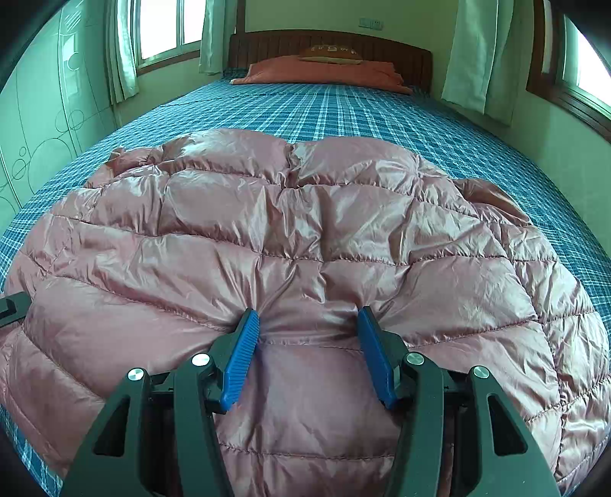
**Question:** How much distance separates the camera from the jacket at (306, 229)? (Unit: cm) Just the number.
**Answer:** 14

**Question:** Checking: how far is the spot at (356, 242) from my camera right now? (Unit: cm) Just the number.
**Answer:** 14

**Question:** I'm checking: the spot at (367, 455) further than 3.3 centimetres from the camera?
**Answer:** Yes.

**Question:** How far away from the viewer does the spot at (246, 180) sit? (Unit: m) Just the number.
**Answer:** 0.15

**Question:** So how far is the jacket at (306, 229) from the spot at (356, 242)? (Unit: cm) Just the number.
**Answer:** 3

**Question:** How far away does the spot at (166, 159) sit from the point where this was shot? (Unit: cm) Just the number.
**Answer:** 18

